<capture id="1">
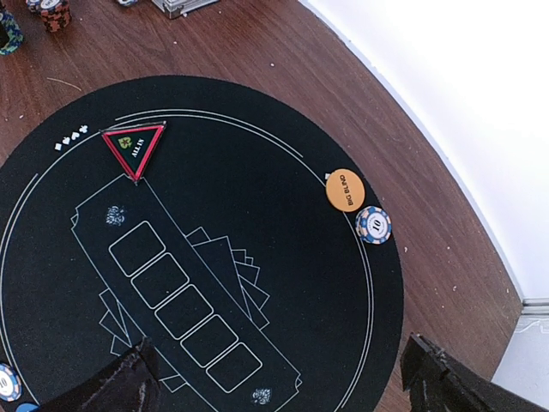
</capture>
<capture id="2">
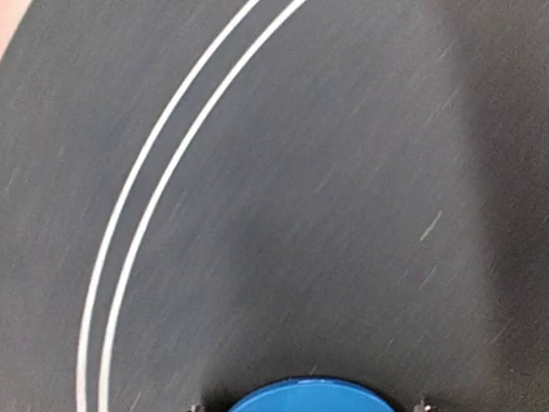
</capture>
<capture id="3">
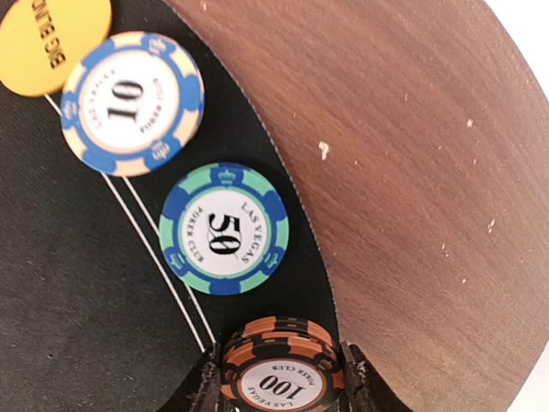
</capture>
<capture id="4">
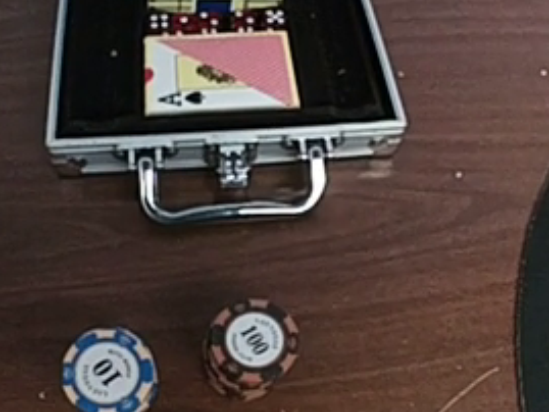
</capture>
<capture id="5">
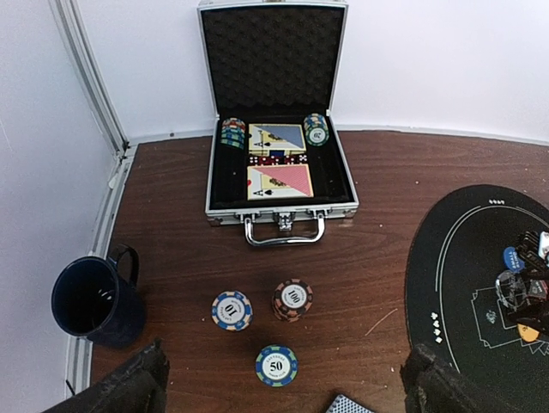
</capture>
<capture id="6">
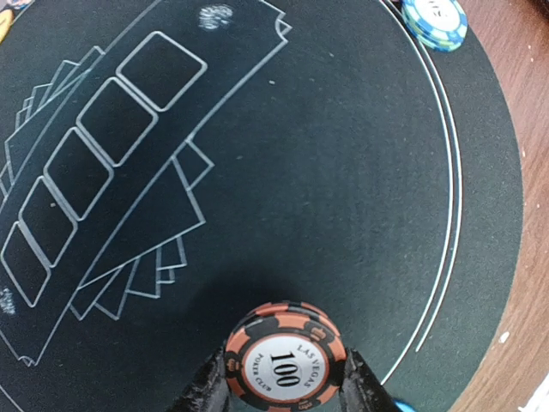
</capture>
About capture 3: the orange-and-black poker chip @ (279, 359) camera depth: 75 mm.
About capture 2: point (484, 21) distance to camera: 79 mm.
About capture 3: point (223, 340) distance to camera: 95 mm.
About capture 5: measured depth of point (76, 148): 389 mm.
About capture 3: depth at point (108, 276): 83 mm.
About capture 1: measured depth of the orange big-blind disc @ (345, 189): 315 mm.
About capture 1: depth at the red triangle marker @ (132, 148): 253 mm.
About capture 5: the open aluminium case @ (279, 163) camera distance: 437 mm.
